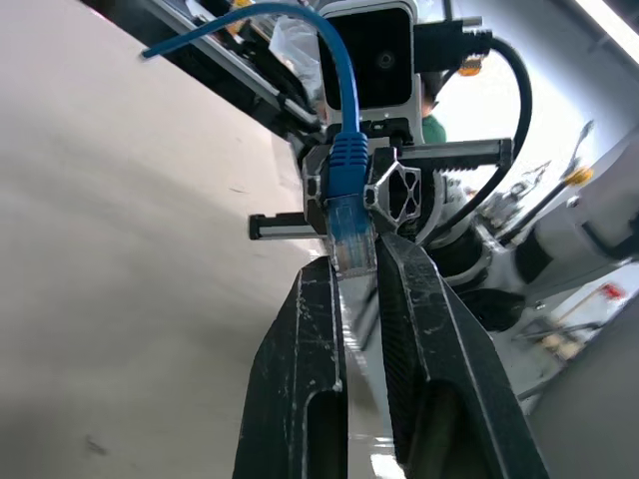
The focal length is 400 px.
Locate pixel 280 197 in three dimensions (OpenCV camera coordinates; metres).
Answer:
(-0.044, -0.050, 0.446)

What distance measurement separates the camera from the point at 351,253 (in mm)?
96

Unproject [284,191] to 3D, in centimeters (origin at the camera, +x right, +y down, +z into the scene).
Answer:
(-4.2, -5.9, 47.1)

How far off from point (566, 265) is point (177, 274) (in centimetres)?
27.8

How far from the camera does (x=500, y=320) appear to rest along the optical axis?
0.319m

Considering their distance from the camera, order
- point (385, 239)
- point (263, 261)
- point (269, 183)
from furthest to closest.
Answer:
point (269, 183) → point (263, 261) → point (385, 239)

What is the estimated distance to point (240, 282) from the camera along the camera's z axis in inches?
10.64

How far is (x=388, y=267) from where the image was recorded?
0.084 metres

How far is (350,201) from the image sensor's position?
103mm

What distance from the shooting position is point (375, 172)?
0.369ft

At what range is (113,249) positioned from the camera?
222 mm

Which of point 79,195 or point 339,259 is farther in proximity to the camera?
point 79,195

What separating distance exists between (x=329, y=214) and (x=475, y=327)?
4.9cm

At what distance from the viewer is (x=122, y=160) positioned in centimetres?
29.7

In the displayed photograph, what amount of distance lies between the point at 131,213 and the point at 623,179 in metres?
0.332

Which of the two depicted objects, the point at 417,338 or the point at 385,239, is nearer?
the point at 417,338

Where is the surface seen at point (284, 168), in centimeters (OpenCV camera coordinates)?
(-4.8, -9.8, 53.3)

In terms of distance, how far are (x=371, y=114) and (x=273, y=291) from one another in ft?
0.484

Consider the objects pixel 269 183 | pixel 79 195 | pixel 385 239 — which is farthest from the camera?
pixel 269 183

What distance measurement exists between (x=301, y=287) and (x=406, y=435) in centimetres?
3.2

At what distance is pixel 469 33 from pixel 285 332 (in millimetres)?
171

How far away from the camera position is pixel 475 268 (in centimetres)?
32.0

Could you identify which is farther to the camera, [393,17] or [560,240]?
[560,240]
